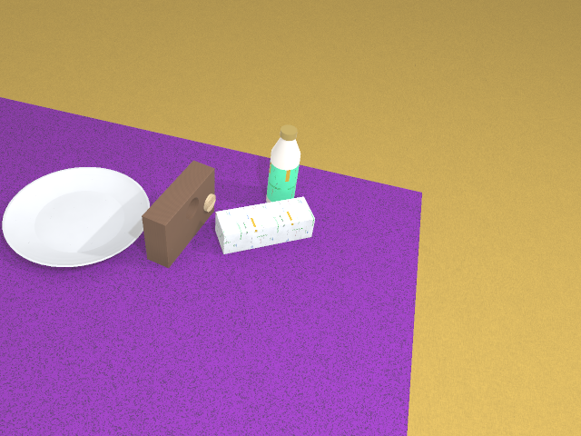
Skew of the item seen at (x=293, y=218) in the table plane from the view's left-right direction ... 20°
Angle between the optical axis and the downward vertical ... 44°
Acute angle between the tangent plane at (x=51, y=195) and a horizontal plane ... 17°
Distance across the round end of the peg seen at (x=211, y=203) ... 1.3 inches
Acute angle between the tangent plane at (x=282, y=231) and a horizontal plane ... 90°
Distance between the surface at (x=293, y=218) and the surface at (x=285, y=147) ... 5.0 inches
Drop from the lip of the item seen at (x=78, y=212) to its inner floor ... 0.7 inches
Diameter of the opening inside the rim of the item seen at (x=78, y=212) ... 9.6 inches
